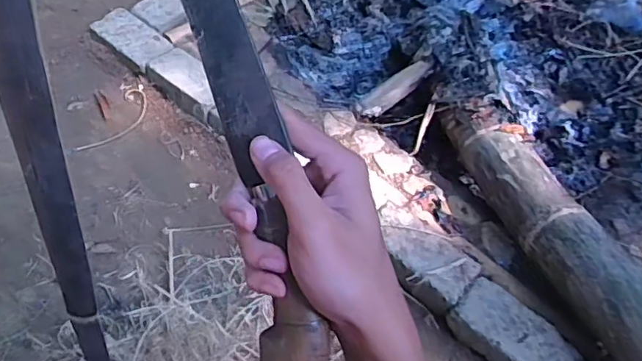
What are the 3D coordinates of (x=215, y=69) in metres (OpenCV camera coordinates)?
(-0.064, -0.067, 0.313)

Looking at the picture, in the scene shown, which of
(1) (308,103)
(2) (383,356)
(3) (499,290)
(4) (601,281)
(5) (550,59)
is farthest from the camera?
(5) (550,59)

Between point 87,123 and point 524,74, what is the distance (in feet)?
3.631

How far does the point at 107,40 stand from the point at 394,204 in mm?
805

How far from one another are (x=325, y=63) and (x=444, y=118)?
403mm

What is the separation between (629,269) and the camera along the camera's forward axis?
95.5cm

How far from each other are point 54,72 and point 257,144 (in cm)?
114.1

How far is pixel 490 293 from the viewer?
1.042 meters

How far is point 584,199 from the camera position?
4.341 ft

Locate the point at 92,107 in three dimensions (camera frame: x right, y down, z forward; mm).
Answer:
(-540, -171, 1196)

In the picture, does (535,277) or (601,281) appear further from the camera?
(535,277)

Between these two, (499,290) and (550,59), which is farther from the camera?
(550,59)

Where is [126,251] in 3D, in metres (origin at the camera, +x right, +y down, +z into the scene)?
(-0.378, 0.137, 1.014)

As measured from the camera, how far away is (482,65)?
4.319ft

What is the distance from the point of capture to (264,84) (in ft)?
1.006

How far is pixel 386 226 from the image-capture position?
1.085 meters

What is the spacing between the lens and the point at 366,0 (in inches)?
65.13

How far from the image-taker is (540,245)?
1.027 metres

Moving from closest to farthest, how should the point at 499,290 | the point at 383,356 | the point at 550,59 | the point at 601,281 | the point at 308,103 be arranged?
1. the point at 383,356
2. the point at 601,281
3. the point at 499,290
4. the point at 308,103
5. the point at 550,59

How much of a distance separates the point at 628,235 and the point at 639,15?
79.6cm

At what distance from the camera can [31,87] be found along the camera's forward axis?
29.8 cm

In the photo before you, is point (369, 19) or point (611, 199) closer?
point (611, 199)

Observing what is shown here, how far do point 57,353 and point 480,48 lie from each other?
1147mm
